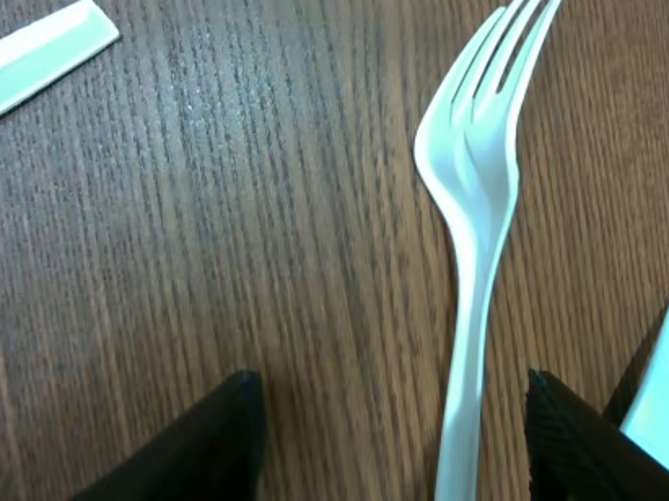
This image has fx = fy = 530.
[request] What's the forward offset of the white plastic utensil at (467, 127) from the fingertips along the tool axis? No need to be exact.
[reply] 5 centimetres
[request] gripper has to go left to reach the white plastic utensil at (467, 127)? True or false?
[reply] False
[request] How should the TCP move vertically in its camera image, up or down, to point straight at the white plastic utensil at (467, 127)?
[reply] Up
